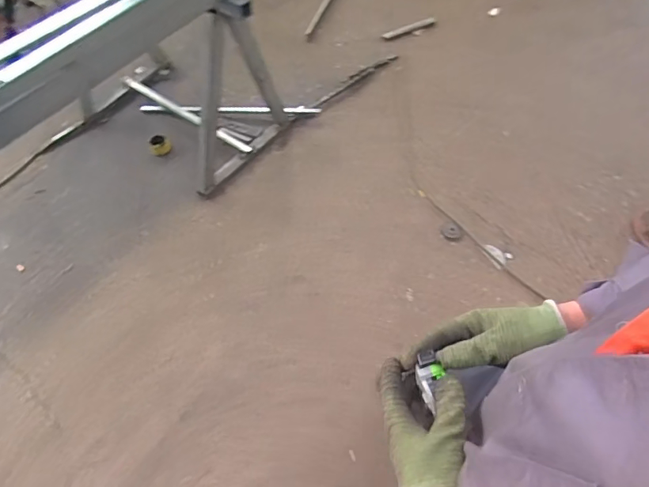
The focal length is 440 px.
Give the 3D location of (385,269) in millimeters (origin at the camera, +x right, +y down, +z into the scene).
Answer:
(244, 102, 1764)

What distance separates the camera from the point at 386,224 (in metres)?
1.874

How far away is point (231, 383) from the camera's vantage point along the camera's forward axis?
1.494 m

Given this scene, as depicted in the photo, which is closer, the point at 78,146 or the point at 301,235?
the point at 301,235

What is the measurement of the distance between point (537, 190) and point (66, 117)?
228.2 cm

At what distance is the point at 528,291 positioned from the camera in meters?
1.721

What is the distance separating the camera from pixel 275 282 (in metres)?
1.721

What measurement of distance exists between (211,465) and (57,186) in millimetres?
1392

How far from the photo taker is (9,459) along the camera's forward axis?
1395mm

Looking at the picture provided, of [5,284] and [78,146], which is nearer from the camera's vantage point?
[5,284]

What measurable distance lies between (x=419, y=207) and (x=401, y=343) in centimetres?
62.5

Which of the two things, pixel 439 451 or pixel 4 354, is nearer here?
pixel 439 451

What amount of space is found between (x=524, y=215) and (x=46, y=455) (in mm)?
2007

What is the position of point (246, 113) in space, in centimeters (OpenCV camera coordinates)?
(-38.8, -64.9, 221.7)

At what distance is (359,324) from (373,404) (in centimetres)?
28.6

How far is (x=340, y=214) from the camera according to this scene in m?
1.887

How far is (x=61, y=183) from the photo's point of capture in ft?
6.480

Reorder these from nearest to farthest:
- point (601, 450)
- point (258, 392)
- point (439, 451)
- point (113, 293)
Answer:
1. point (601, 450)
2. point (439, 451)
3. point (258, 392)
4. point (113, 293)

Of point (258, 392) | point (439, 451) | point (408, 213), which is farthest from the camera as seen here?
point (408, 213)

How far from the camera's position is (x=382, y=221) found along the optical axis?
187.4cm

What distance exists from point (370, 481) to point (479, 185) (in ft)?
4.365

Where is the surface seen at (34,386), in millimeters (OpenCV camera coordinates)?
(-973, 482, 1499)

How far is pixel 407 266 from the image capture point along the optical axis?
5.848ft
